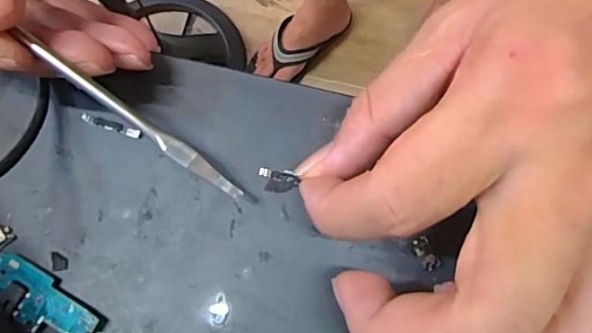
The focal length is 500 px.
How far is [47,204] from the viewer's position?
195 mm

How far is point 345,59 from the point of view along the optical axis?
40.93 inches

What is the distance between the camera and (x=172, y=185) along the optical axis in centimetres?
19.2

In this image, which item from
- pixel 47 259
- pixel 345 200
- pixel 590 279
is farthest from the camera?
pixel 47 259

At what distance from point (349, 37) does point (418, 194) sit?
3.148ft

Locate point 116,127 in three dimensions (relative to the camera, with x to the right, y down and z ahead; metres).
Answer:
(-0.067, -0.015, 0.200)

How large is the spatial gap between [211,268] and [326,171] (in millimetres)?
55

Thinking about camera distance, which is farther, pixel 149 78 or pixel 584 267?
pixel 149 78

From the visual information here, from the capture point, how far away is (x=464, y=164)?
0.402ft

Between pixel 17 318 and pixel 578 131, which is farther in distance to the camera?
pixel 17 318

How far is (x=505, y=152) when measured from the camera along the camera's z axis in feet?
0.390

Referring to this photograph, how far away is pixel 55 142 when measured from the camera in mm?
202

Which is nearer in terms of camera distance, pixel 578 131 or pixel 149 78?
pixel 578 131

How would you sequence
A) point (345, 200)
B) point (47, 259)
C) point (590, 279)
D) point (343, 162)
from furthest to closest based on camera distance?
point (47, 259), point (343, 162), point (345, 200), point (590, 279)

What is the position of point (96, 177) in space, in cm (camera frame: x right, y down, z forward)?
(-7.3, 0.4, 19.6)

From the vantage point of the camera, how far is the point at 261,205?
0.187 m

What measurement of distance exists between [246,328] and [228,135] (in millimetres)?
71

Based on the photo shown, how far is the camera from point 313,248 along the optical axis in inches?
7.07

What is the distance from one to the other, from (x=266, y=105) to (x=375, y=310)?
0.096 metres

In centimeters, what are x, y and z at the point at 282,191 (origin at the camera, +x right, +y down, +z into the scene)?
(-0.5, 0.9, 18.7)

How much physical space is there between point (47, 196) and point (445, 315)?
0.152 meters

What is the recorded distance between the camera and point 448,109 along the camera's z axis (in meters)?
0.125
